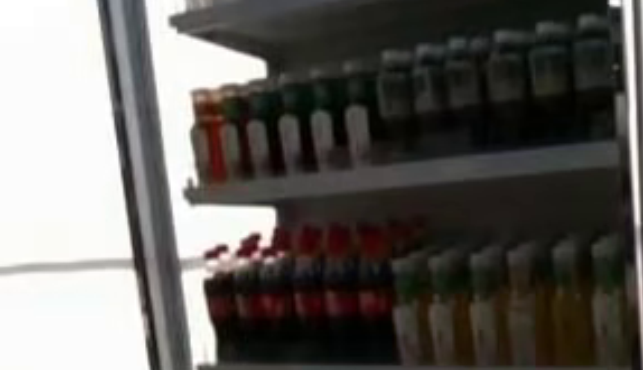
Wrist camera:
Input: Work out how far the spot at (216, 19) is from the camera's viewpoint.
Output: 62.3 inches
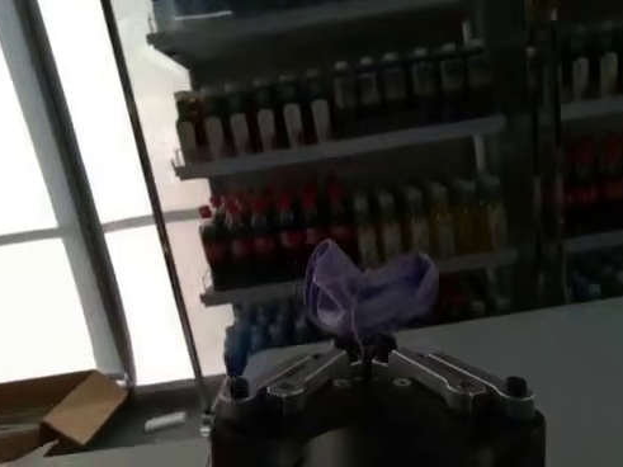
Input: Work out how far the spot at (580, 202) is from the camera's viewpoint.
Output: 42.9 inches
